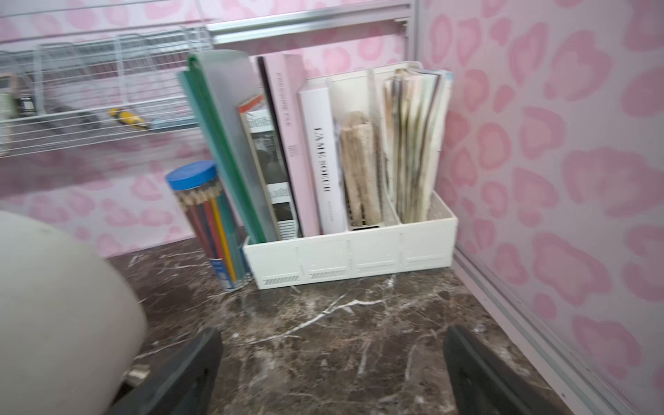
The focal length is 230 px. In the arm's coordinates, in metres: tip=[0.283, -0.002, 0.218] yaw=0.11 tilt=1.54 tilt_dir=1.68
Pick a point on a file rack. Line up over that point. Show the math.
File rack: pixel (359, 257)
Going straight down, the gripper lands: below the picture
Gap right in the picture ≈ 0.021 m
Gap up in the picture ≈ 0.234 m
Picture right, in the arm's axes = (cos(yaw), sin(yaw)) = (cos(0.11), sin(0.11)) = (0.994, 0.110)
Picture up, in the arm's axes = (-sin(yaw), cos(yaw)) = (-0.110, 0.994)
Move = gap right × picture right + gap up × picture up = 0.021 × (0.994, 0.110) + 0.234 × (-0.110, 0.994) = (-0.005, 0.235) m
New position = tip + move = (0.283, -0.002) + (-0.005, 0.235) = (0.278, 0.233) m
Distance to move = √((-0.005)² + 0.235²) = 0.235 m
Lined up before moving (within 0.02 m)? 0.235 ≥ 0.02, so no
